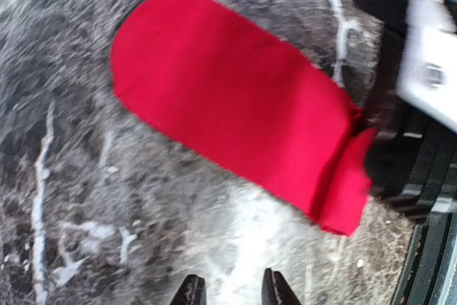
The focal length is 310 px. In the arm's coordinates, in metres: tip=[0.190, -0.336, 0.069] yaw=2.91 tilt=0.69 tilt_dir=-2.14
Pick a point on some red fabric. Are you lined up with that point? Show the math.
Red fabric: pixel (231, 91)
Going straight down, the gripper lands at: (202, 250)
Offset right in the image ≈ 0.015 m
Offset up in the image ≈ 0.082 m
Image right, in the arm's axes = (cos(yaw), sin(yaw)) = (cos(2.91), sin(2.91)) = (-0.973, 0.230)
Image up, in the arm's axes = (-sin(yaw), cos(yaw)) = (-0.230, -0.973)
Move = offset right · image right + offset up · image up = 0.015 · (-0.973, 0.230) + 0.082 · (-0.230, -0.973) = (-0.033, -0.076) m
Goal = tip + move = (0.190, -0.336) + (-0.033, -0.076) = (0.157, -0.412) m
Length of the move = √((-0.033)² + (-0.076)²) = 0.083 m
Lined up (within 0.02 m)? 0.083 ≥ 0.02, so no
